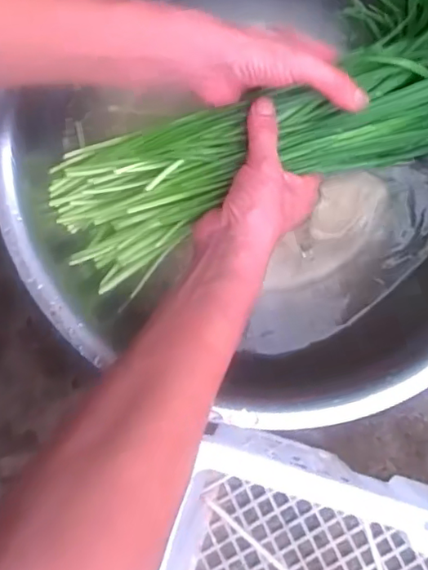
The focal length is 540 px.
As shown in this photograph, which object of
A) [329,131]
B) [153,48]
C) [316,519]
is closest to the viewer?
[153,48]

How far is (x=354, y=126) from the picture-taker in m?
0.401

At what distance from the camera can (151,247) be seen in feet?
1.416

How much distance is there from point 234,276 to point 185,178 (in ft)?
0.354

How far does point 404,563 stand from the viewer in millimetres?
499

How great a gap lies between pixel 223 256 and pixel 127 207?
0.109 metres

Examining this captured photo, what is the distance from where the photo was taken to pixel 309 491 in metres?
0.338

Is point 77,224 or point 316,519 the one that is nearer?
point 77,224

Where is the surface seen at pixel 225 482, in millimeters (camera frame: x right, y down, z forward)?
(10, 159, 508)

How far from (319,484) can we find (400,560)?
21.5cm

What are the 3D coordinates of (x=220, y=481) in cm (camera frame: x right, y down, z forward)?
(0.5, 15.8, 50.6)

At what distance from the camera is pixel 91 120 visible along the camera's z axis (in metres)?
0.463

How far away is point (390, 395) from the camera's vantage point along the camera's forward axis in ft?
1.279

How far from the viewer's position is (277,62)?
341mm

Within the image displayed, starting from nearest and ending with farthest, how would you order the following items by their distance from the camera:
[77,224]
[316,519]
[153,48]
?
1. [153,48]
2. [77,224]
3. [316,519]

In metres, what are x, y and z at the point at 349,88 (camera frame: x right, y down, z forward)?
(0.098, -0.142, 0.361)

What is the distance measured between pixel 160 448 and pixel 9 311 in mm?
286

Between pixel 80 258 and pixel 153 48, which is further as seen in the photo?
pixel 80 258

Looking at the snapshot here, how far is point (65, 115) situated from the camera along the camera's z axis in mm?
455

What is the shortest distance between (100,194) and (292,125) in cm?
16.2

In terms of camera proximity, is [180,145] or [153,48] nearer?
[153,48]

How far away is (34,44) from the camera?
0.927 feet

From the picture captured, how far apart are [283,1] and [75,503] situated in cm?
42.1
